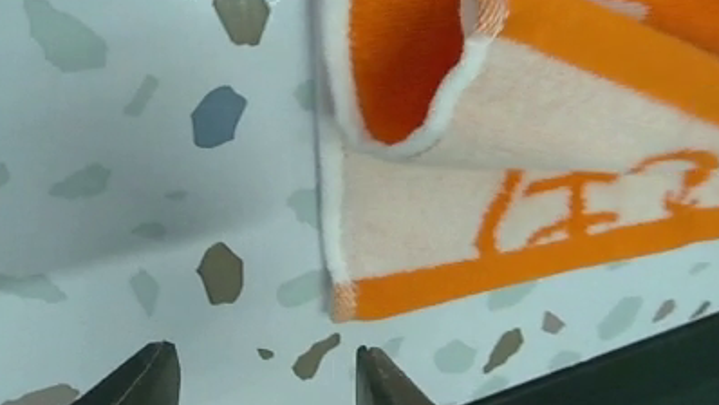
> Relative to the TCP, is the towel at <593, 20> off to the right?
Yes
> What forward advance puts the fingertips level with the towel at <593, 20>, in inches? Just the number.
2.5
